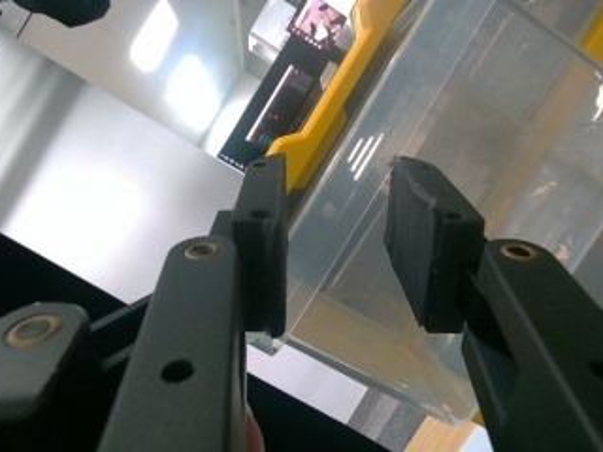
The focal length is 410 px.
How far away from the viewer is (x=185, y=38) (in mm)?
2255

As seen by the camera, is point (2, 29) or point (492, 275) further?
point (2, 29)

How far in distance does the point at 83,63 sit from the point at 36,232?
2.492 ft

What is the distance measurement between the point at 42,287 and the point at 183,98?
1429 millimetres

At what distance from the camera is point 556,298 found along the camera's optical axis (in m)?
0.063

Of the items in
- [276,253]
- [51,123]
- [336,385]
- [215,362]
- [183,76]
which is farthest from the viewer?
[183,76]

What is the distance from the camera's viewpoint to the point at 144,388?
0.049m

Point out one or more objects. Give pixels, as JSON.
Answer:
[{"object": "clear drawer", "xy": [479, 189]}]

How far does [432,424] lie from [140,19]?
2.171 meters

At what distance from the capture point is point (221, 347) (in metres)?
0.055

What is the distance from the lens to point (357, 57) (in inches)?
6.73

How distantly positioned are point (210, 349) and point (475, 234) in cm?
5.6

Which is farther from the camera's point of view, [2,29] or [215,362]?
[2,29]

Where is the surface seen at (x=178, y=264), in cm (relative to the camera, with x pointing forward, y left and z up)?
(7.1, 2.1, -0.7)

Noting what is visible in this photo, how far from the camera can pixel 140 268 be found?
1585 millimetres

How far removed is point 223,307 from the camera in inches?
2.44

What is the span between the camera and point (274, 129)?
5.216ft

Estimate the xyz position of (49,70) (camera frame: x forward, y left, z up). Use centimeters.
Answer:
(158.0, 96.5, 59.7)
